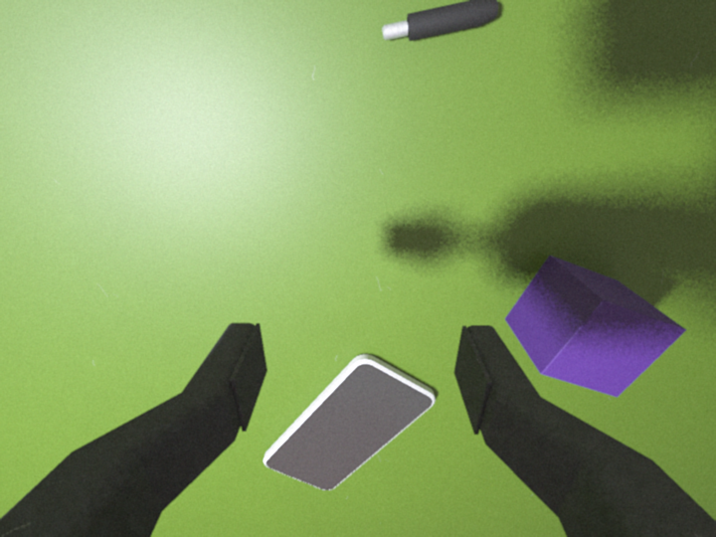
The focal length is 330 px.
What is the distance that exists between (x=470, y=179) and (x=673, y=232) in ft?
0.405

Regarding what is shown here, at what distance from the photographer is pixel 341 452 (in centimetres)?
26.8

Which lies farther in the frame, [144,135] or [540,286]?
[540,286]

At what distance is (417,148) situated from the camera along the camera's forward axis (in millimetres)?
168

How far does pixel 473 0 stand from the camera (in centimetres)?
13.5

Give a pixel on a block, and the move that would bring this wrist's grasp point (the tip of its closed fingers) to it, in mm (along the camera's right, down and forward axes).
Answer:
[589, 327], offset (110, 3, 54)

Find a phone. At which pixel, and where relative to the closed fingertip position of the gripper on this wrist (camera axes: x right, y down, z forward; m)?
(349, 423), offset (-0.007, 0.092, 0.147)

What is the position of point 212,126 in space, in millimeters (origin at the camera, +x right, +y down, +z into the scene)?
(-72, -70, 164)

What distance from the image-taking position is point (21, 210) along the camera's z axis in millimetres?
184

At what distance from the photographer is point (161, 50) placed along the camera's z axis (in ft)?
0.489

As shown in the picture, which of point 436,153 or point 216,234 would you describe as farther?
point 216,234

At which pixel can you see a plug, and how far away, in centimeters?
[443, 20], 13.6 centimeters

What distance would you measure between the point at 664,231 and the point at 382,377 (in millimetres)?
189

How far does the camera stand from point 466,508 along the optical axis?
32.0 centimetres

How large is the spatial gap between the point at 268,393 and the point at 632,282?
25.6cm

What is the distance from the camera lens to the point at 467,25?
0.138 meters

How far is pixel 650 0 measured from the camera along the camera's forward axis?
0.140m

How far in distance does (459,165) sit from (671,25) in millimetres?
103

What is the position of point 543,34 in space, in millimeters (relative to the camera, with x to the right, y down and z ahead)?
(82, -103, 146)
